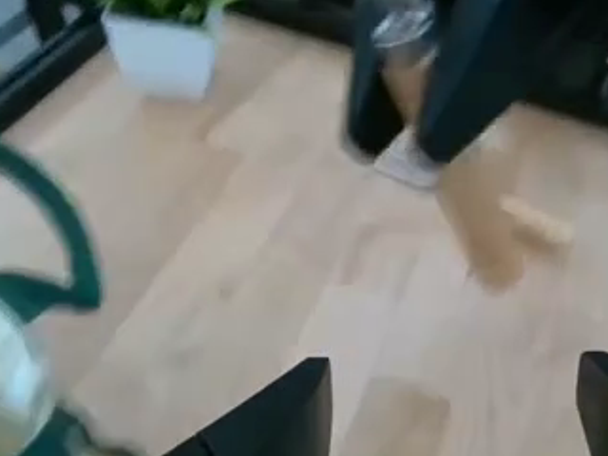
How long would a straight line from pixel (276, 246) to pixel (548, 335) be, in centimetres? 17.8 centimetres.
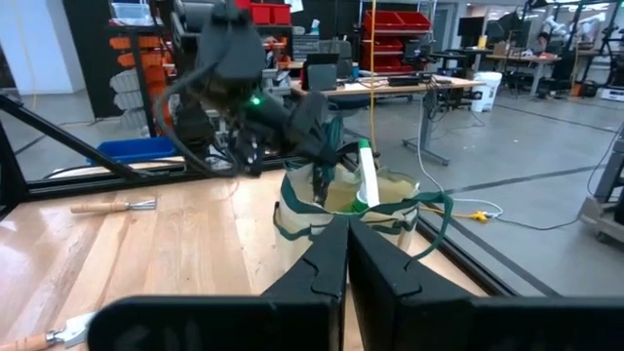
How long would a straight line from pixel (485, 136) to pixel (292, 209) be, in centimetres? 404.7 centimetres.
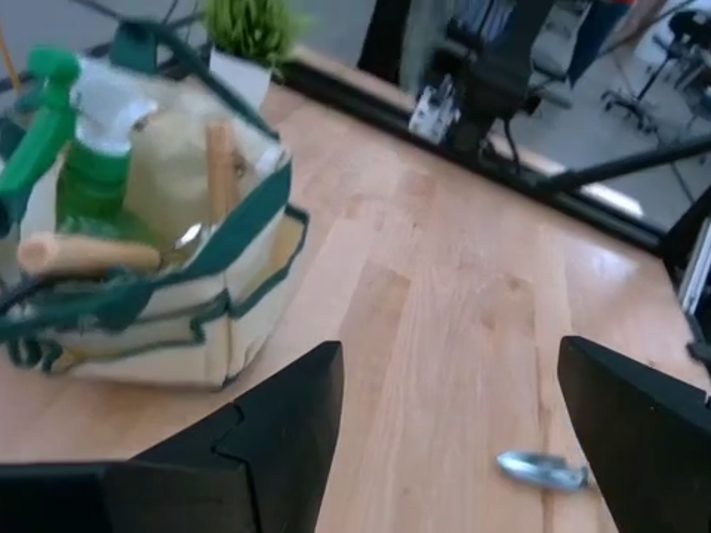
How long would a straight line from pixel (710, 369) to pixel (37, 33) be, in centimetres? 280.1 centimetres.
